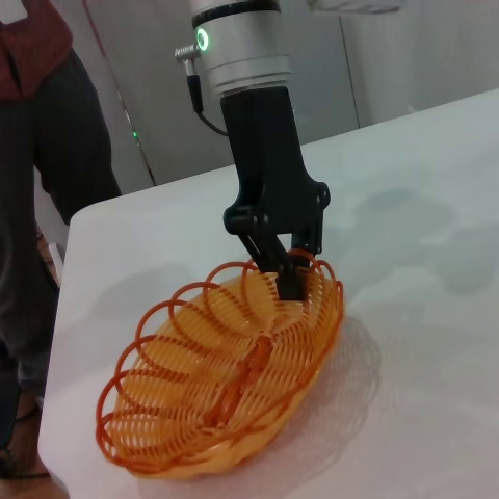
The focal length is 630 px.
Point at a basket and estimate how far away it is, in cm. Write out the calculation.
Pixel: (213, 385)
Opposite edges: (156, 477), (270, 274)
Span in pixels = sqrt((270 - 156)**2 + (477 - 274)**2) = 233 px
Physical span ~ 15.4 cm
Distance = focal length * physical span / span in pixels = 630 * 15.4 / 233 = 41.6 cm
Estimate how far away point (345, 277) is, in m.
0.522
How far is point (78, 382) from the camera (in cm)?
46.1
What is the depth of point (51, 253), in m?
1.966
